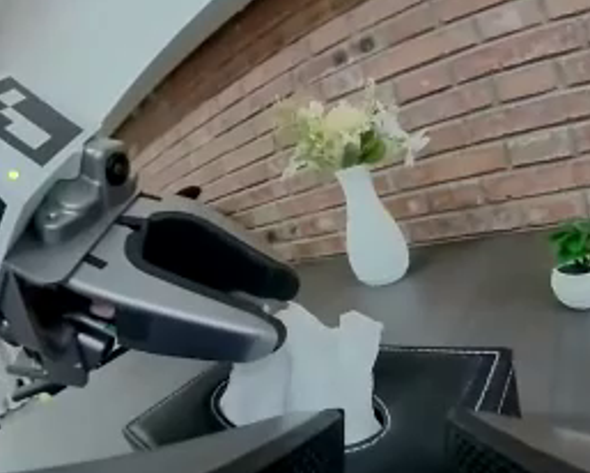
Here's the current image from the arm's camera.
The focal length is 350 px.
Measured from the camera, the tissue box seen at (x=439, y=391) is 14 cm away.
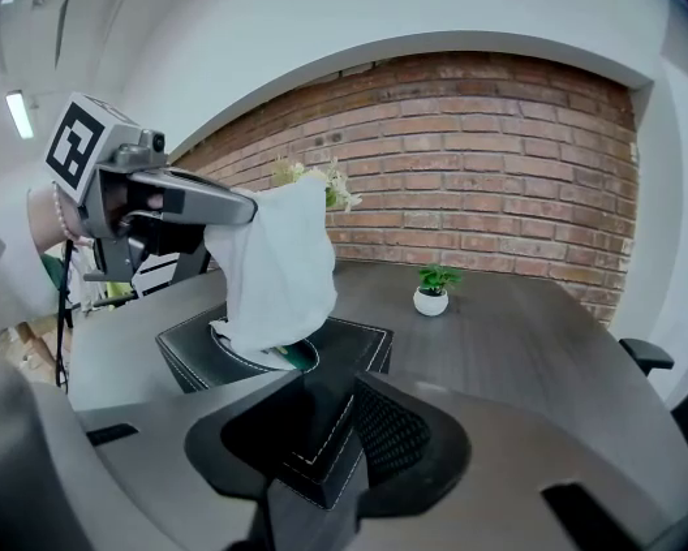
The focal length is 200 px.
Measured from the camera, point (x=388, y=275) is 57 cm away.
